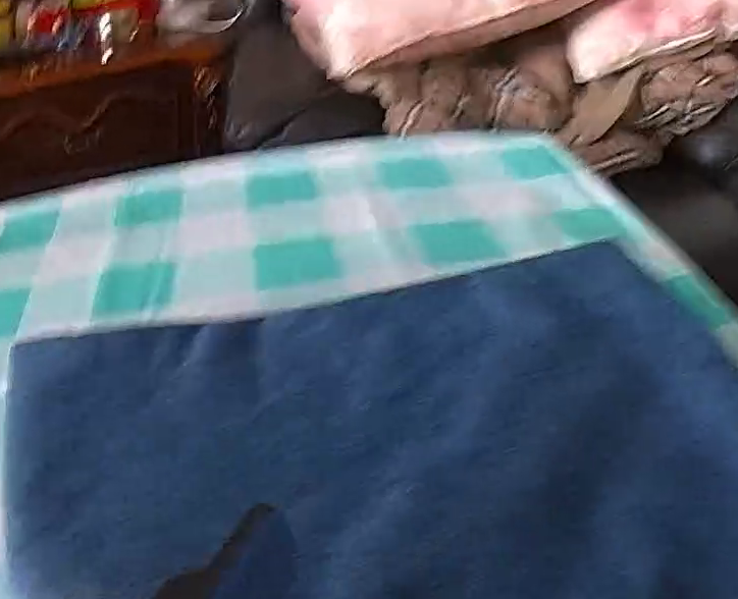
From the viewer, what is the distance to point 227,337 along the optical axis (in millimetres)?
338

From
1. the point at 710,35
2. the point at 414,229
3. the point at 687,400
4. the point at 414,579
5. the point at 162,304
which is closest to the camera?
the point at 414,579

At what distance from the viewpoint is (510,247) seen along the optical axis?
17.62 inches

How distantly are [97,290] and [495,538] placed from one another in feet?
1.042

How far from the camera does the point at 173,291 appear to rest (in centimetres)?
41.1

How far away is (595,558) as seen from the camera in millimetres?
231

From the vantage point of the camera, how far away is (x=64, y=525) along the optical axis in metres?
0.250

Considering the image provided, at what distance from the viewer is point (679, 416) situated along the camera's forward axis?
286 millimetres

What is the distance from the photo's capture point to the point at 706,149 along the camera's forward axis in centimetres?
84.3

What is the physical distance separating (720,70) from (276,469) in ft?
2.786

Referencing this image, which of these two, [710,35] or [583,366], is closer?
[583,366]

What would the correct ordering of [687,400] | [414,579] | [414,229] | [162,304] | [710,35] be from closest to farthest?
[414,579]
[687,400]
[162,304]
[414,229]
[710,35]

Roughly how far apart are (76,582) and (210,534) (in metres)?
0.067

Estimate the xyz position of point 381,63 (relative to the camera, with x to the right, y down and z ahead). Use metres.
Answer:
(0.004, -0.269, 0.686)

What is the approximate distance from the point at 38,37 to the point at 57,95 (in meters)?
0.237

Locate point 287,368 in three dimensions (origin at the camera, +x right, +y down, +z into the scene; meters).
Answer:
(-0.042, 0.034, 0.315)

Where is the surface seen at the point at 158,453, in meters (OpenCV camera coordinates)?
(-0.103, 0.069, 0.280)

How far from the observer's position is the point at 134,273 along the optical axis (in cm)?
43.0

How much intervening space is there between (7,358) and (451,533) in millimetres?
304

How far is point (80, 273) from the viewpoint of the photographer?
43.4cm

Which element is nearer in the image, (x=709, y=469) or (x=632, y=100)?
(x=709, y=469)

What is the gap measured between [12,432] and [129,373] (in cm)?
7.3

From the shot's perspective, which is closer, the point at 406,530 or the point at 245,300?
the point at 406,530
